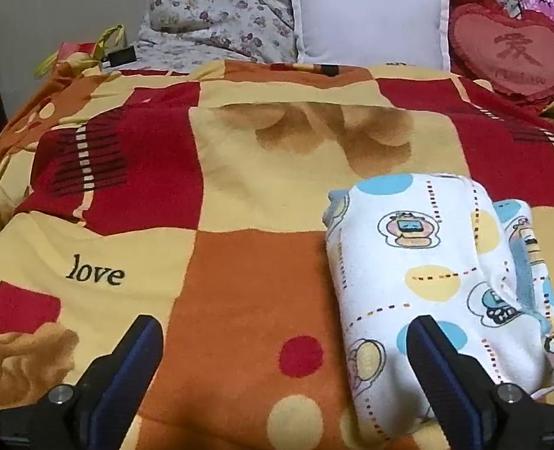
Let me know the depth of the spot at pixel (x=26, y=261). Tell me briefly.
The camera is 0.263 m from the spot at pixel (x=26, y=261).
Let me know the depth of the spot at pixel (x=421, y=125). Tell me briefly.
The camera is 0.301 m from the spot at pixel (x=421, y=125).
Let me know the depth of the spot at pixel (x=410, y=443). Tell me briefly.
The camera is 0.156 m from the spot at pixel (x=410, y=443).
Let me know the depth of the spot at pixel (x=484, y=429). Tell me briefly.
The camera is 0.060 m from the spot at pixel (x=484, y=429).
Let me know the depth of the spot at pixel (x=489, y=187). Tell me briefly.
The camera is 0.280 m from the spot at pixel (x=489, y=187).
Let me know the depth of the spot at pixel (x=292, y=36). Tell me briefly.
The camera is 0.765 m from the spot at pixel (x=292, y=36).
Distance from camera to the spot at pixel (x=187, y=219): does it exceed 0.2 m?
Yes.
The spot at pixel (x=187, y=219) is how far from the spot at pixel (x=292, y=36)? Tell me briefly.
Estimated: 0.653 m.
